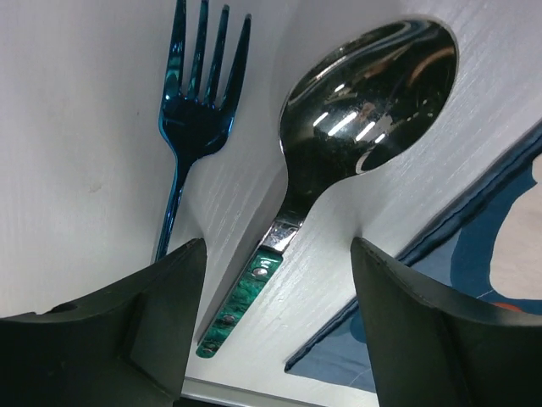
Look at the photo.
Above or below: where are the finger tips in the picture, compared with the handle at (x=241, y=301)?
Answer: Above
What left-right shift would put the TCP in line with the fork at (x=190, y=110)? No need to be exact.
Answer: 3 cm to the left
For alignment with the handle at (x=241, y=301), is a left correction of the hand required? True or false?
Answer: True
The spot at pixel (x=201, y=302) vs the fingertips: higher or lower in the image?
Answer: Lower
